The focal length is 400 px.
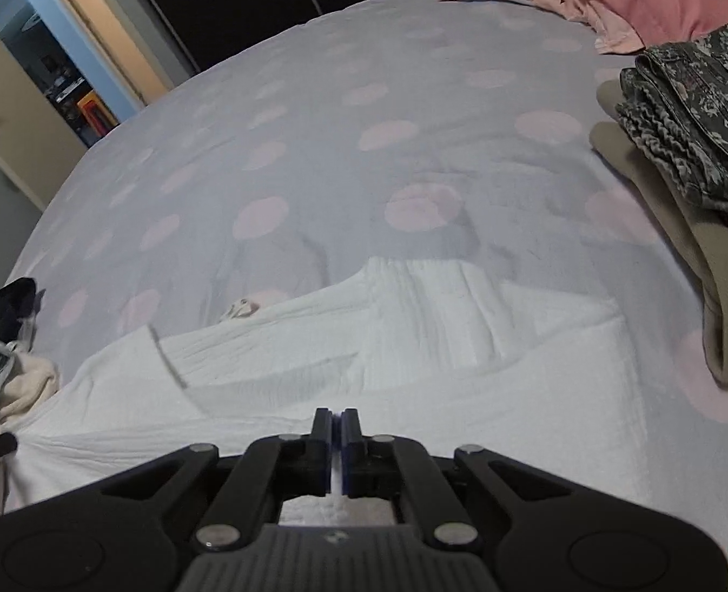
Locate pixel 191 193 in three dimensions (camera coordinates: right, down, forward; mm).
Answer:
(-249, -152, 542)

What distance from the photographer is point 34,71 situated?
7.691 feet

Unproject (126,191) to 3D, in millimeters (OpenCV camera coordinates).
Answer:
(-459, -213, 680)

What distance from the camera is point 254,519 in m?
0.059

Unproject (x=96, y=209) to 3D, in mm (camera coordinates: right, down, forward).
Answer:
(-560, -194, 712)

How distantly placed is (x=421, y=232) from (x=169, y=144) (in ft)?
2.221

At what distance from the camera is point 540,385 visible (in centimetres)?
20.7

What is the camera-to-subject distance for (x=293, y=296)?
1.113ft

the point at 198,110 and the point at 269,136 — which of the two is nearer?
the point at 269,136

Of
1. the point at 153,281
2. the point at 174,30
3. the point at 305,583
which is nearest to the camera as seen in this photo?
the point at 305,583

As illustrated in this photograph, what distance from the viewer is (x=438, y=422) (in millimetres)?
220

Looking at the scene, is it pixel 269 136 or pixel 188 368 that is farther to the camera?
pixel 269 136

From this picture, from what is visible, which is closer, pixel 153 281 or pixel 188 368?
pixel 188 368

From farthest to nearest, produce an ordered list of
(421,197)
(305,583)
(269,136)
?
(269,136) → (421,197) → (305,583)

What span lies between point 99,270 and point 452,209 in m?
0.510

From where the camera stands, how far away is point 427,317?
27.0cm

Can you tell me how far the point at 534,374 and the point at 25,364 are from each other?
59.9cm

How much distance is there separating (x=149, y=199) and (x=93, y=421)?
42.4cm

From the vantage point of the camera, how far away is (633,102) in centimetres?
22.6

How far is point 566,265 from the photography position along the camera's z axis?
0.881 feet

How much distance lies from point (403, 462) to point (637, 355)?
207 mm

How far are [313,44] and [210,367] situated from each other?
0.865 metres

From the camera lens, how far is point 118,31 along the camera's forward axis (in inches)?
100.38
